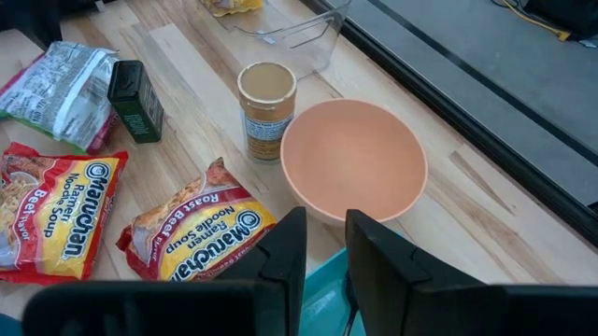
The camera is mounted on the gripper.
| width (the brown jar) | 5.1 cm |
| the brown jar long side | 11.3 cm |
